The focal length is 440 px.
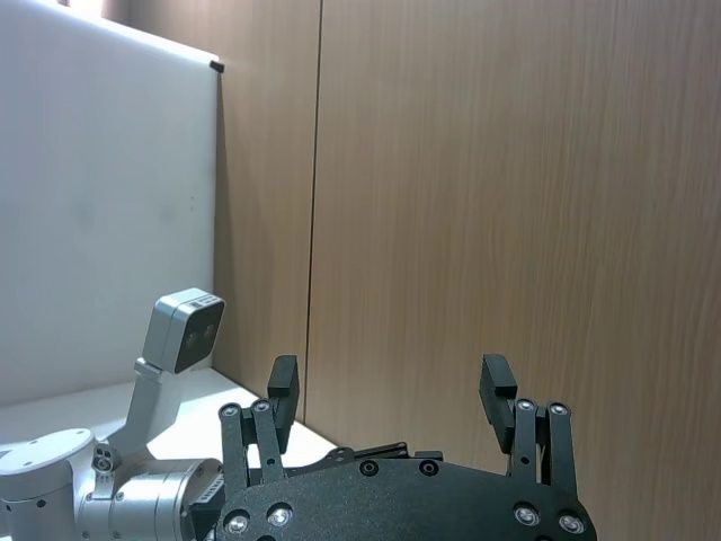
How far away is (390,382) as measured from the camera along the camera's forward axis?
2.017 feet

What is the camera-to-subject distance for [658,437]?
1.243ft

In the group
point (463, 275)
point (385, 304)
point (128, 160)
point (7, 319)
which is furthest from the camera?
point (128, 160)

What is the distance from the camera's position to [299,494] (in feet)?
0.383

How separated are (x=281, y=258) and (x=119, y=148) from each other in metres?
0.391

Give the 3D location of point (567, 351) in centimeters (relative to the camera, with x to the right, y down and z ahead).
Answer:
(20.1, 7.9, 43.3)

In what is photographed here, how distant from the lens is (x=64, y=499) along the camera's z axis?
1.057 ft

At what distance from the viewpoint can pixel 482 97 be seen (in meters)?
0.489

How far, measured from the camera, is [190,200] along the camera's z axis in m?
0.967

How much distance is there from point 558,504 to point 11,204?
921mm

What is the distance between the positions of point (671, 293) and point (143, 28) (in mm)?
1557

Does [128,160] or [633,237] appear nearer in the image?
[633,237]

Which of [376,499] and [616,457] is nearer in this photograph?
[376,499]

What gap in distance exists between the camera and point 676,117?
1.171 ft

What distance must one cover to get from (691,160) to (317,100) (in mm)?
529

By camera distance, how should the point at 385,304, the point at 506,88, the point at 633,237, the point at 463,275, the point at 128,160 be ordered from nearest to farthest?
the point at 633,237, the point at 506,88, the point at 463,275, the point at 385,304, the point at 128,160

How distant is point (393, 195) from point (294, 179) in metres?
0.244

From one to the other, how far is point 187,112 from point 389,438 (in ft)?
2.548

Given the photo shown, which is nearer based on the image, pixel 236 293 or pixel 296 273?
pixel 296 273

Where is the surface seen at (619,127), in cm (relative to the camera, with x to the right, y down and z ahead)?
(22.7, -12.6, 38.9)

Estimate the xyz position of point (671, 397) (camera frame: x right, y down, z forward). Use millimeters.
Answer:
(261, 107, 370)

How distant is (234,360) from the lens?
0.968 metres

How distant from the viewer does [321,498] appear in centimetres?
11.5
